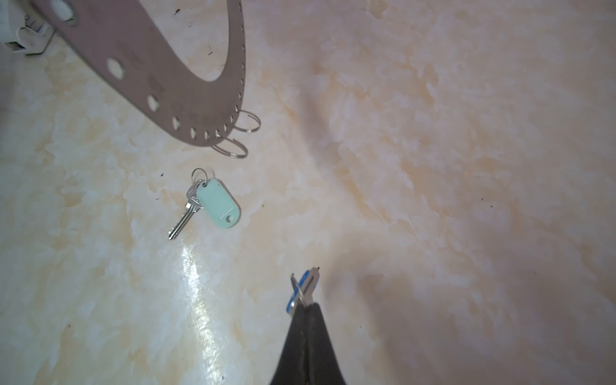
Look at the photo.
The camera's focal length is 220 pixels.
What's the z-distance of the surface at <238, 203> from the camera? Answer: 18.9cm
distance from camera to the surface at <403, 151>? Answer: 19.3cm
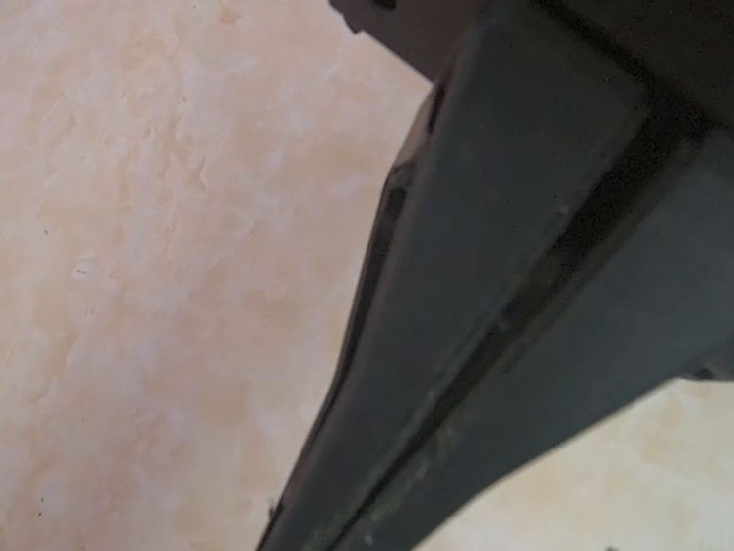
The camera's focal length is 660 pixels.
What's the z-distance of the surface at <648, 84> from the camera? Answer: 8.1cm
distance from camera to the surface at <37, 415>? Answer: 40.2cm
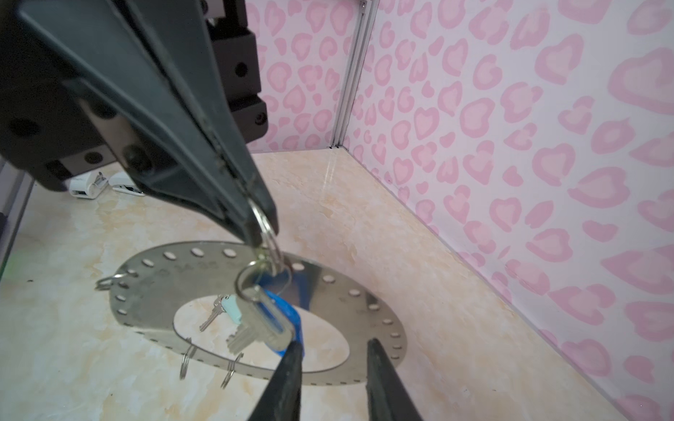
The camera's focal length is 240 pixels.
What's the z-distance of the surface at <567, 286> from the camera? Answer: 43.1cm
distance from camera to the surface at <298, 197>? Answer: 57.3cm
